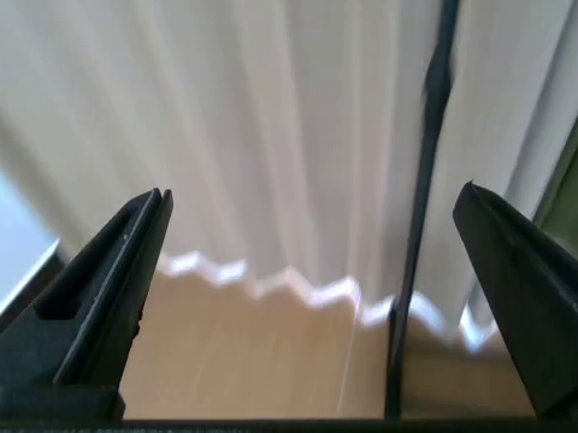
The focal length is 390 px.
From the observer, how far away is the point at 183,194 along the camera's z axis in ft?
3.481

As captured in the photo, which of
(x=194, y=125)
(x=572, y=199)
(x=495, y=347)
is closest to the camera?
(x=572, y=199)

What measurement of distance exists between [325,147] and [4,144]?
0.936 meters

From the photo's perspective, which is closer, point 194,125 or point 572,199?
point 572,199

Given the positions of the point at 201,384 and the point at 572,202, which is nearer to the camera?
the point at 572,202

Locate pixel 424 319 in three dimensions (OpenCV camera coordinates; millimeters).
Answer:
(395, 301, 1158)

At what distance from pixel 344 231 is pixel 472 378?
507mm

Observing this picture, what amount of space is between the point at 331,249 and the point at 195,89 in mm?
554

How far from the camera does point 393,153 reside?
782 millimetres

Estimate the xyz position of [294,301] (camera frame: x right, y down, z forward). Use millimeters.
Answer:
(16, 272, 1269)

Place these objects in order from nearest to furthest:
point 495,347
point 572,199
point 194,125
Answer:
point 572,199, point 194,125, point 495,347

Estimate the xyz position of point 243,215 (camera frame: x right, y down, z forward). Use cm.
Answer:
(-12.4, -0.2, 107.8)

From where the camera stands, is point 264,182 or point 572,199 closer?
point 572,199

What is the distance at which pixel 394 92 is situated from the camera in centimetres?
67.7

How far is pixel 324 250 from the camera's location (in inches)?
43.22

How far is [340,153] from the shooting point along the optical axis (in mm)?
836

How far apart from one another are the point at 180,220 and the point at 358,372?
0.667m

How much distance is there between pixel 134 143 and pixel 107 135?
0.229 feet

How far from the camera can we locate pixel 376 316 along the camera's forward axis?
1.187m

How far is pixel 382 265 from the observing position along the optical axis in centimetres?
105.7

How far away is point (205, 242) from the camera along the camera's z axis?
1.233 meters

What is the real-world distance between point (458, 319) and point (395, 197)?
1.497 ft

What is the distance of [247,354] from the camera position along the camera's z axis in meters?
1.181
